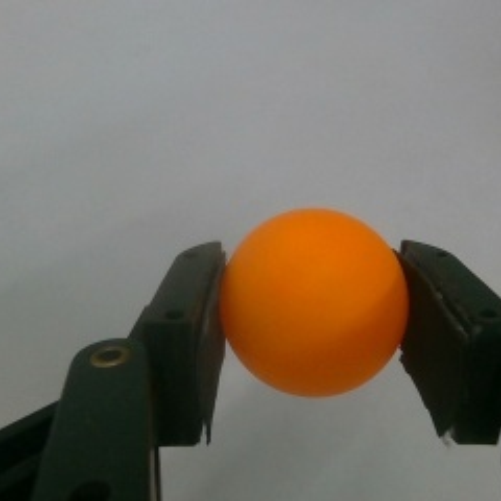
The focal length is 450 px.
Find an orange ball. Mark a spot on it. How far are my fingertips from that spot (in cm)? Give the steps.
Where the fingertips would meet: pixel (306, 280), depth ≈ 11.4 cm
Orange ball: pixel (314, 293), depth ≈ 7.1 cm
Ahead = object depth − fingertip depth = 7.1 − 11.4 = -4.3 cm
Right of the fingertips ≈ -0.2 cm
Down from the fingertips ≈ -0.1 cm
Straight-line distance = √(ahead² + right² + down²) = √((-4.3)² + (-0.2)² + (-0.1)²) = 4.3 cm
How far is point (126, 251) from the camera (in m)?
0.194
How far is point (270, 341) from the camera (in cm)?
7.9
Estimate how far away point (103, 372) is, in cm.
6.4
